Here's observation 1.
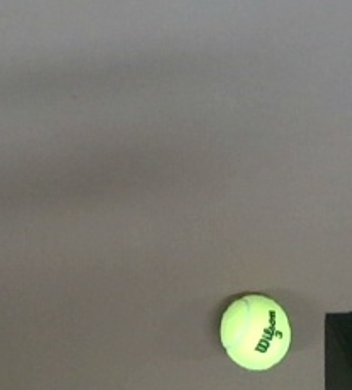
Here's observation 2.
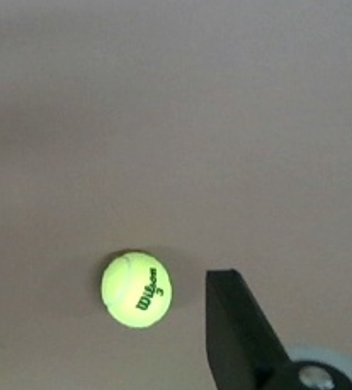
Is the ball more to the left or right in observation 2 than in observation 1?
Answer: Left.
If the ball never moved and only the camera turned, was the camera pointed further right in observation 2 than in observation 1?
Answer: Yes.
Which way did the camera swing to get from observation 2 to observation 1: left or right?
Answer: Left.
